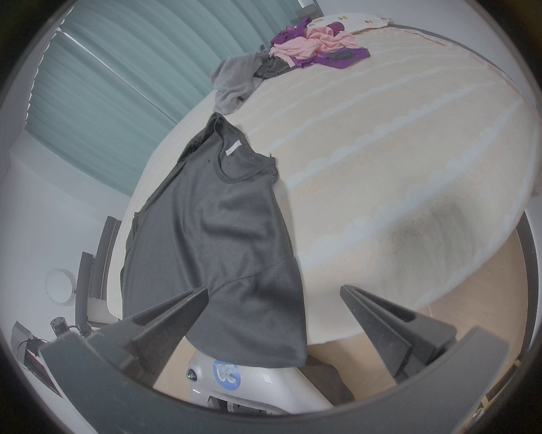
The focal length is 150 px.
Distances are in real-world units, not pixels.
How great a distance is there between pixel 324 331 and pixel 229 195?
0.185 m

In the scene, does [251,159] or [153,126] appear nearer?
[251,159]

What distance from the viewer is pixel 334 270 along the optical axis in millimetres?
101

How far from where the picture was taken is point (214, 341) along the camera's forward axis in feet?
0.411

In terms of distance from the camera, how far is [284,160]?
16.9 centimetres

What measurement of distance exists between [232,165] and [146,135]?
6.379 ft

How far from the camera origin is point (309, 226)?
123mm

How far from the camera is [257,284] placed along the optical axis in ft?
0.411

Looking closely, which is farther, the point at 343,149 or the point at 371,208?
the point at 343,149

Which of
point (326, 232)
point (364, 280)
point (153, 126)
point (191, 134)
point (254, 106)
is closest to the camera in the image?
point (364, 280)

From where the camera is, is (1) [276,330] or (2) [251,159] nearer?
(1) [276,330]

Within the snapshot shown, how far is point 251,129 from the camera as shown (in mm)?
244

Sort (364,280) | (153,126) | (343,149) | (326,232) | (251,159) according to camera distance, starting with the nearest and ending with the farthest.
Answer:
(364,280)
(326,232)
(343,149)
(251,159)
(153,126)

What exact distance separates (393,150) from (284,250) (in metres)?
0.140

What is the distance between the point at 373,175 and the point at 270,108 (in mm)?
240

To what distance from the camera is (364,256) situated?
0.094m

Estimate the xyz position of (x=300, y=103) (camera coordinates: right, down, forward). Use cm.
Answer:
(5.1, -19.2, 20.6)

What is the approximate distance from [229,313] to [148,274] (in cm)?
25.5

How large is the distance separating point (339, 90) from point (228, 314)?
34.1 centimetres

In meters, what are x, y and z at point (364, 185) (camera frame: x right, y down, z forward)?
(0.080, -0.027, 0.111)

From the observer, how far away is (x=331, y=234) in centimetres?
11.1

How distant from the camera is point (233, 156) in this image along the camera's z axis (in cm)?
23.0

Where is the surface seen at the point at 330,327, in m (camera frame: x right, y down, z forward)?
(0.048, 0.088, 0.094)
